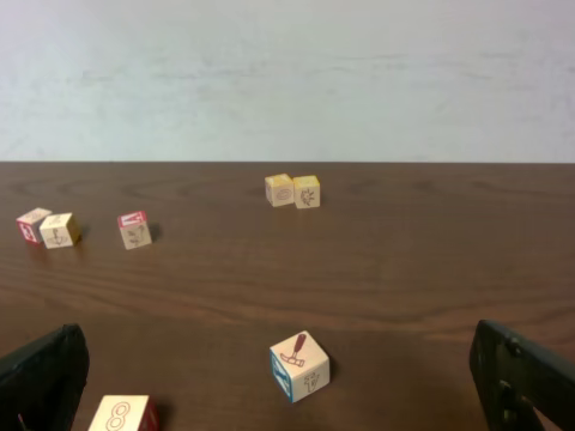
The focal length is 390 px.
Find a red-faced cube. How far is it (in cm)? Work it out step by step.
Position in the image: (30, 220)
Edges: (26, 239), (36, 208)
Size in pixels = √((36 - 26)² + (239 - 208)²) = 33 px
Physical size ≈ 3.8 cm
Distance from the camera = focal length · physical size / size in pixels = 390 · 3.8 / 33 = 44.9 cm
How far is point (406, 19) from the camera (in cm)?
47.3
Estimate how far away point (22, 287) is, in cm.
38.8
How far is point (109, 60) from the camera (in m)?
0.571
